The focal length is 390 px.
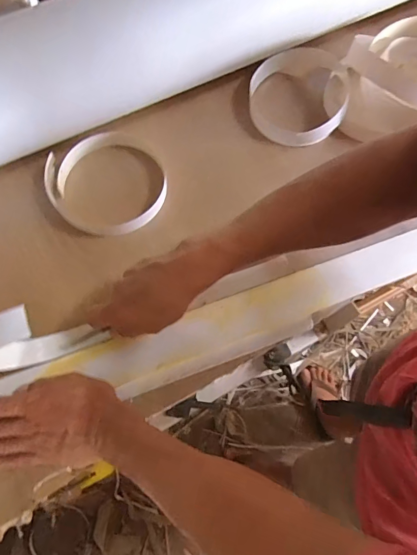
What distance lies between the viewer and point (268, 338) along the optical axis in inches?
16.98

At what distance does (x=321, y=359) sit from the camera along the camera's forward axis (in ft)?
3.940

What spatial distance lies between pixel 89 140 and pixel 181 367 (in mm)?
299

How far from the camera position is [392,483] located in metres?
0.465

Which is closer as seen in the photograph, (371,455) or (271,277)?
(271,277)

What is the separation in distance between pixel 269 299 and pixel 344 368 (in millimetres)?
894

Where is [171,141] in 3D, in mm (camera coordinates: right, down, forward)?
(-48, -176, 498)

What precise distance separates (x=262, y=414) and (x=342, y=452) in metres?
0.435

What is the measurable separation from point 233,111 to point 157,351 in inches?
12.87

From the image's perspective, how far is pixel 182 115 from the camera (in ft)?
1.646

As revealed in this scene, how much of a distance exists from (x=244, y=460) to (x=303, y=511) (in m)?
0.915

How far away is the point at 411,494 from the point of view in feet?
1.419

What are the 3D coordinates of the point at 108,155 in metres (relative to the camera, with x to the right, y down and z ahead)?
(-0.125, -0.152, 0.480)

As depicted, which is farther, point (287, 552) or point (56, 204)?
point (56, 204)

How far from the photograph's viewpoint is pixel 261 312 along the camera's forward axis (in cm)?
43.5

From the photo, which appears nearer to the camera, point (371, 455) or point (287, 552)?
point (287, 552)

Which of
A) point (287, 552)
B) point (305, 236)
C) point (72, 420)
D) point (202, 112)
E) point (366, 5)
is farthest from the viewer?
point (366, 5)

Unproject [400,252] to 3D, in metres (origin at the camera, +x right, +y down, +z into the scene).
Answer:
(0.226, -0.030, 0.454)

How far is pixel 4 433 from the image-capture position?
0.367 m

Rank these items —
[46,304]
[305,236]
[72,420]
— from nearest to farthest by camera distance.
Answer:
[305,236], [72,420], [46,304]

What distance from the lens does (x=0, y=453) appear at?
370 mm

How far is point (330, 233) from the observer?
1.068ft

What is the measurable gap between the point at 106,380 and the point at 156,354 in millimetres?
57
